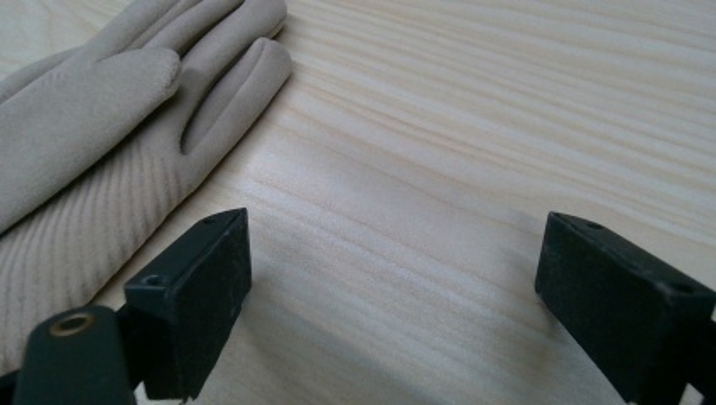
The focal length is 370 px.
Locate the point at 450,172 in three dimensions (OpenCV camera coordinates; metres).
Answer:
(0.031, -0.010, 0.123)

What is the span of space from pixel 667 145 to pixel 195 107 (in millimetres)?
165

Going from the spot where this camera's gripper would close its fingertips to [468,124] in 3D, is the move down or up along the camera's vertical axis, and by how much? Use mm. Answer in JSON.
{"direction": "up", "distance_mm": 35}

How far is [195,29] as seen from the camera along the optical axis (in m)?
0.139

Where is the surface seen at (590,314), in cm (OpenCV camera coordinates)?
(4.5, 2.2, 7.1)

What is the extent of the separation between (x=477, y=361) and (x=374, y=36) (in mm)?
130

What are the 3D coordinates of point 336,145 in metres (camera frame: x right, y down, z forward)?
(-0.007, -0.020, 0.128)

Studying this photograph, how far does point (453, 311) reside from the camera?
0.332ft

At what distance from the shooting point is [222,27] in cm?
14.3

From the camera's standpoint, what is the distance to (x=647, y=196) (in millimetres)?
116

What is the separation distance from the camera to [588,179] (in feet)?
0.394

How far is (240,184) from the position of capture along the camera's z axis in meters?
0.120

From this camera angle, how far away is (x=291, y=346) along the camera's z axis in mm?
97

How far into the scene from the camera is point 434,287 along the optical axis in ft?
0.343

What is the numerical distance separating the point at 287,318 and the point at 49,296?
6.5 cm

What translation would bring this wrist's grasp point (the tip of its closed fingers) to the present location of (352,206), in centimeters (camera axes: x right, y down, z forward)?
(-1.1, -0.5, 0.4)

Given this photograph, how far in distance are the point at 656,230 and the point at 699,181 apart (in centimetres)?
2.7

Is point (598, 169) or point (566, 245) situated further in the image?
point (598, 169)

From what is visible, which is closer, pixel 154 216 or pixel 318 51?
pixel 154 216

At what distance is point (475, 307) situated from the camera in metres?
0.102

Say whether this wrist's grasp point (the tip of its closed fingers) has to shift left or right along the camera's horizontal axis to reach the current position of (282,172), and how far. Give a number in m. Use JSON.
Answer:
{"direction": "left", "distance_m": 0.034}

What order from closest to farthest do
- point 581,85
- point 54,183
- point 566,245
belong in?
1. point 566,245
2. point 54,183
3. point 581,85

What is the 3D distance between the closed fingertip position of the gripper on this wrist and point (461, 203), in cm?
2.6

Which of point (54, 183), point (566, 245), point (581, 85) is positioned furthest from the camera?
point (581, 85)

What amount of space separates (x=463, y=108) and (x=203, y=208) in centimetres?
9.8

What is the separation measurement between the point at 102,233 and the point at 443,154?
11.0 cm

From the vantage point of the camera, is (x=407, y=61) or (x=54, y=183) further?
(x=407, y=61)
